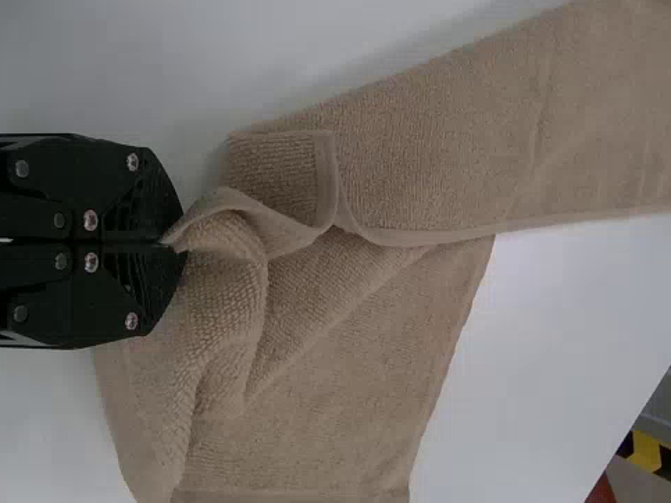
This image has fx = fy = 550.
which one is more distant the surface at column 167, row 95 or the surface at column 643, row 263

surface at column 643, row 263

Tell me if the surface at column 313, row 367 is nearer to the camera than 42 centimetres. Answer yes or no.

Yes.

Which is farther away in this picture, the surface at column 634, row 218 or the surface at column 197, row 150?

surface at column 634, row 218

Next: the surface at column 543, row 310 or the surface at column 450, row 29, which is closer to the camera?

surface at column 450, row 29

